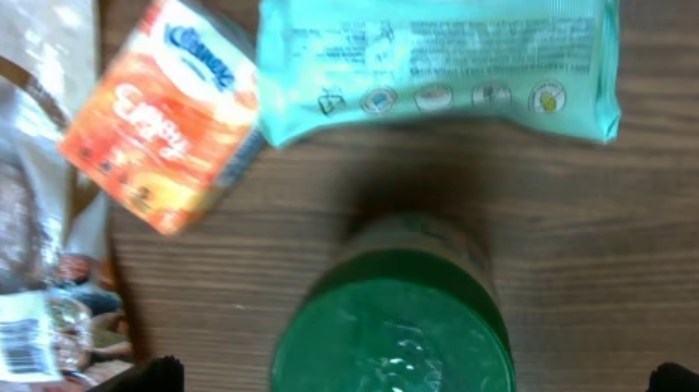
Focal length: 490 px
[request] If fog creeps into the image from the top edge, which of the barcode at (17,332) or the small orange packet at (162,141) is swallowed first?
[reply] the small orange packet
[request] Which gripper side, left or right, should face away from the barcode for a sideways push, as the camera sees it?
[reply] right
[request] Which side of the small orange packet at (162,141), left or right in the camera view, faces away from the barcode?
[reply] right
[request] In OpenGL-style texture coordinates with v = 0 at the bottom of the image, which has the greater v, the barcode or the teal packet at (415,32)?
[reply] the teal packet
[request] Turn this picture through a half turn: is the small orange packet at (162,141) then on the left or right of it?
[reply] right
